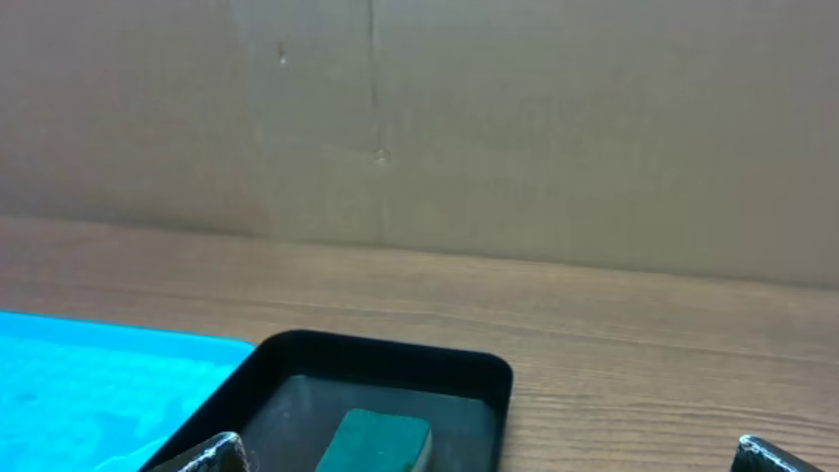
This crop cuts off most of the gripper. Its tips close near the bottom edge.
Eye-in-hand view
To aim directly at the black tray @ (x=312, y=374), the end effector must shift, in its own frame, down.
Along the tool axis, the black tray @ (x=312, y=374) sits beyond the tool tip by 10 in.
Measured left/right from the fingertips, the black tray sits 5 in to the left.
